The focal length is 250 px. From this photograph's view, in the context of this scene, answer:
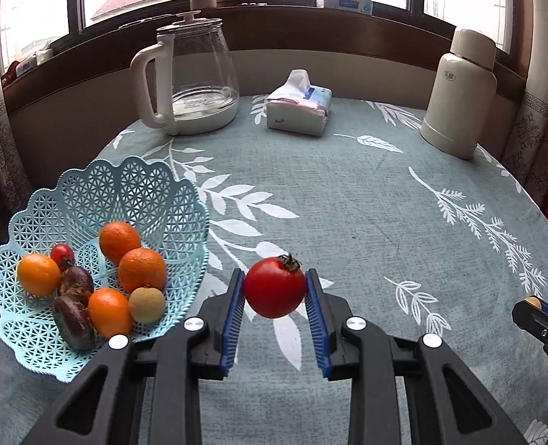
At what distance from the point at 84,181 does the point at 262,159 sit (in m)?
0.22

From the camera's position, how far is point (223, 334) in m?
0.08

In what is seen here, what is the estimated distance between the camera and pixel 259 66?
0.53 metres

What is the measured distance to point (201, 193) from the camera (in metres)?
0.28

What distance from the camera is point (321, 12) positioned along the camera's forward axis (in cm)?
43.6

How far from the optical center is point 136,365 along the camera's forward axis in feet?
0.20

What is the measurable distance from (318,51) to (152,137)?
43.6 cm

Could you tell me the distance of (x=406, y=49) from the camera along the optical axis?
0.49 m

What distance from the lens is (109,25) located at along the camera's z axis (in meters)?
0.46

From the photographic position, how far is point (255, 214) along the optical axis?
0.843 feet

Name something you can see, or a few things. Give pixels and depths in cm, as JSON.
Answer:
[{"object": "blue basket", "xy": [151, 187], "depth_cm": 22.9}]

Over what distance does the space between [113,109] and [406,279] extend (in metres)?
0.75

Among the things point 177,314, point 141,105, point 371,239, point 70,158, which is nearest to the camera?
point 177,314

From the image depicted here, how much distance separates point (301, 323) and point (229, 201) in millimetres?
150

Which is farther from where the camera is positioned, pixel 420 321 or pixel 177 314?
pixel 420 321

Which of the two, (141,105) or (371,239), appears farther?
(141,105)

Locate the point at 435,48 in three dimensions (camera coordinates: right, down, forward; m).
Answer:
(0.459, -0.485, 0.475)

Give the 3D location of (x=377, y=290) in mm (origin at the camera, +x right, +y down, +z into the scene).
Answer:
(88, 58, 197)
